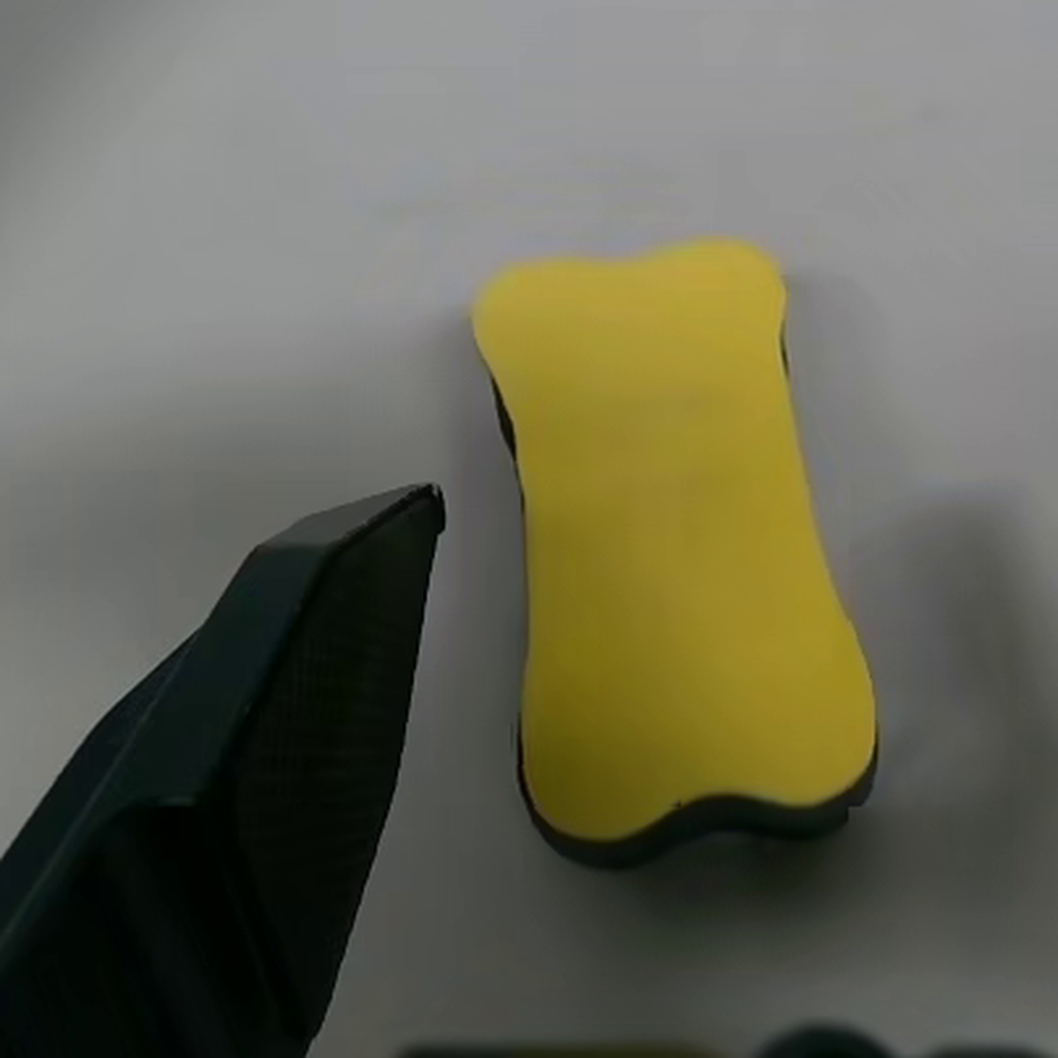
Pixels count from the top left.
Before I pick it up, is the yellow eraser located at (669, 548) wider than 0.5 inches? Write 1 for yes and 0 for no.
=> 1
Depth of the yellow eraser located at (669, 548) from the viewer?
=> About 10.5 centimetres
